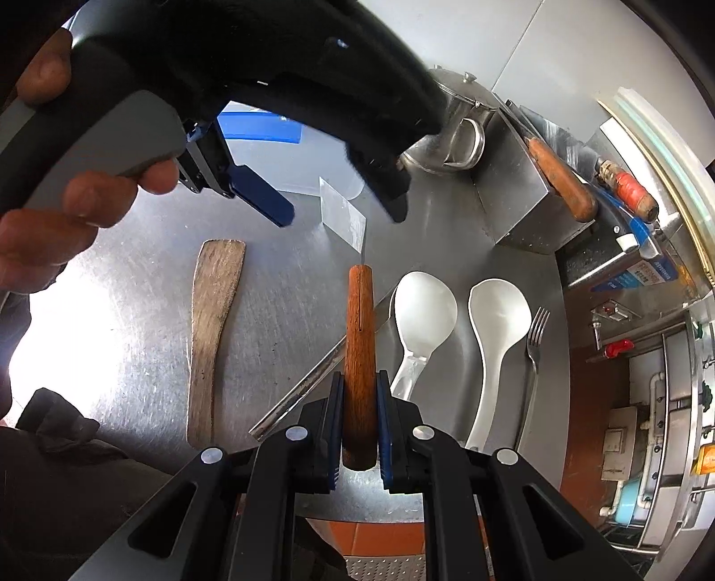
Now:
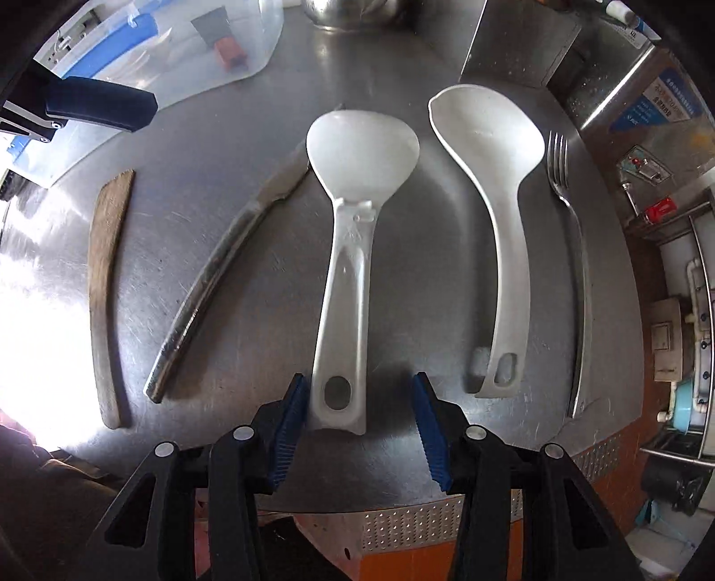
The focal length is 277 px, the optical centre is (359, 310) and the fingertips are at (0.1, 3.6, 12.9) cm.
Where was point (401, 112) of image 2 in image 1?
[445, 269]
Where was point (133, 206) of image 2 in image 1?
[244, 279]
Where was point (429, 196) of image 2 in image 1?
[453, 347]
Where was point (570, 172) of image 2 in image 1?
[545, 332]
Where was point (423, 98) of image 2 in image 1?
[462, 259]
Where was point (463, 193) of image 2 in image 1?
[472, 348]
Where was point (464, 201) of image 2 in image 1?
[471, 354]
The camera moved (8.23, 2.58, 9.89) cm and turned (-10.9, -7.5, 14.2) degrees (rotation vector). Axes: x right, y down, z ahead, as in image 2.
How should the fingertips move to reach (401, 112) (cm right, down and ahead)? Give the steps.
Match in image 1: (445, 269)
Lens distortion: too large to triangulate
Depth ≈ 14.4 cm
Right of the camera ≈ 2.7 cm
Down from the camera ≈ -12.8 cm
Offset = (right, down, depth) - fingertips = (2.7, -12.8, 14.4) - (0.1, 3.6, 12.9) = (2.6, -16.4, 1.5) cm
Between the fingers? no
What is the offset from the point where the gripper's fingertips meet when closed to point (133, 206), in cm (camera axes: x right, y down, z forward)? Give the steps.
Match in image 1: (244, 279)
Lens distortion: too large to triangulate
Depth ≈ 14.1 cm
Right of the camera ≈ -16.7 cm
Down from the camera ≈ -7.6 cm
Offset = (right, down, depth) - fingertips = (-16.7, -7.6, 14.1) - (0.1, 3.6, 12.9) = (-16.8, -11.2, 1.2) cm
Between the fingers? no
